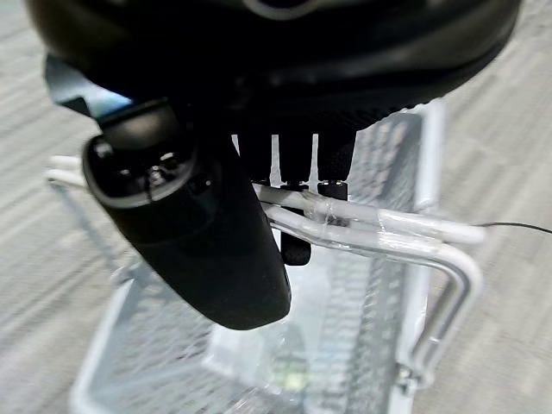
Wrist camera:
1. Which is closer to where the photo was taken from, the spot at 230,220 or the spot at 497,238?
the spot at 230,220
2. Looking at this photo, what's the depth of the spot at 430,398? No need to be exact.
approximately 0.49 m
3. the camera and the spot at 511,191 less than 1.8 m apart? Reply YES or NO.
YES
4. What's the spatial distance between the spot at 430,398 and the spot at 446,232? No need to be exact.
approximately 0.58 m
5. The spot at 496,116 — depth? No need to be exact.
approximately 0.91 m
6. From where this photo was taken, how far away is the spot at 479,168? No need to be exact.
approximately 0.80 m
